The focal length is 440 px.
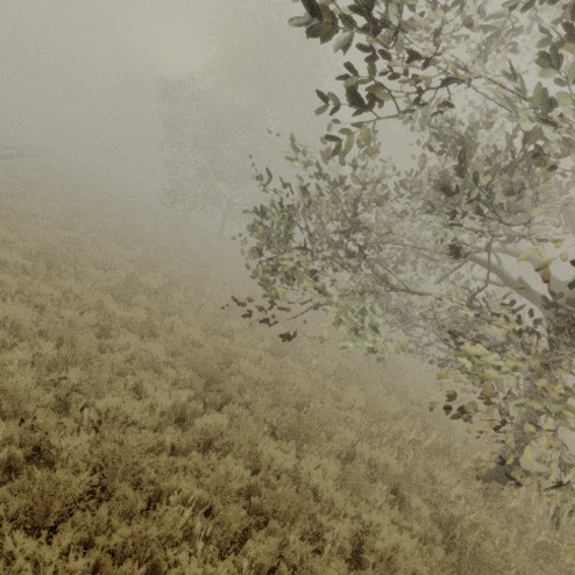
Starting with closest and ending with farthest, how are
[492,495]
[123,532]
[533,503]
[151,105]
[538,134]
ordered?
[123,532]
[538,134]
[492,495]
[533,503]
[151,105]

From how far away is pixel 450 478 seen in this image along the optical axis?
7549 millimetres

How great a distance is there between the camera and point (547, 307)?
5657 mm

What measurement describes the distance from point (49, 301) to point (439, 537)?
28.6 ft

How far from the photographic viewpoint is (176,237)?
1042 inches

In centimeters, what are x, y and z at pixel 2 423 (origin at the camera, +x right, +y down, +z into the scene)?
(-347, 169, 549)

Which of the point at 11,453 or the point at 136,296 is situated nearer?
the point at 11,453

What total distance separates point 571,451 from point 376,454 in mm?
9787

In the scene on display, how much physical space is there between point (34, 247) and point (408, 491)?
38.4ft

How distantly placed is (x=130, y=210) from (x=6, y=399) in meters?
26.4

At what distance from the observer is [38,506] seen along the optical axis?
14.4ft

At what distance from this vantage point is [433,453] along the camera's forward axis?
31.0 feet

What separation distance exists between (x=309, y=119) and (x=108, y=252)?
2214cm

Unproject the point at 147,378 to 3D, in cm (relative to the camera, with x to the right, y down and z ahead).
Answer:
(-249, 167, 797)

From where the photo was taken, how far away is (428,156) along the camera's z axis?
34.5 meters

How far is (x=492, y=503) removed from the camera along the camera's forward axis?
693 cm

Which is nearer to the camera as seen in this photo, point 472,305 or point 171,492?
point 171,492

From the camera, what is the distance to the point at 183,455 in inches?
254

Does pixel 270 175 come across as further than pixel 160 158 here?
No

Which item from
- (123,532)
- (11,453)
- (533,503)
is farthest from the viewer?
(533,503)

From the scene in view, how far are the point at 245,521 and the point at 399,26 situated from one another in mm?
5241
